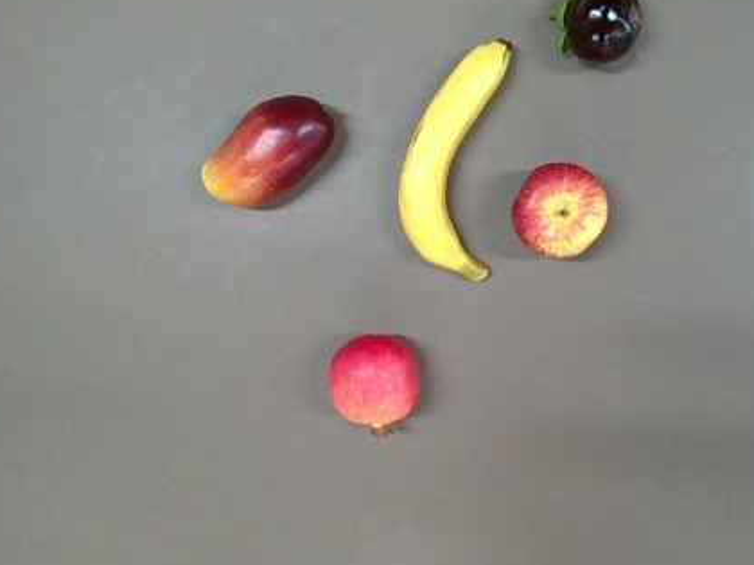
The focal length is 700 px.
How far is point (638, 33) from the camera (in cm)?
52.3
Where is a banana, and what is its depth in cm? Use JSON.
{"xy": [464, 95], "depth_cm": 54.7}
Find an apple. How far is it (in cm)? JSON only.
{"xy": [559, 212], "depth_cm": 52.7}
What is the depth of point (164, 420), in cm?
67.2
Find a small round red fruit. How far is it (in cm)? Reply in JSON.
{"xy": [376, 370], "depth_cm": 56.9}
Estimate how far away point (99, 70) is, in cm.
61.9
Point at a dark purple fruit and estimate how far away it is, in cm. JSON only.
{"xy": [598, 17], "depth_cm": 51.2}
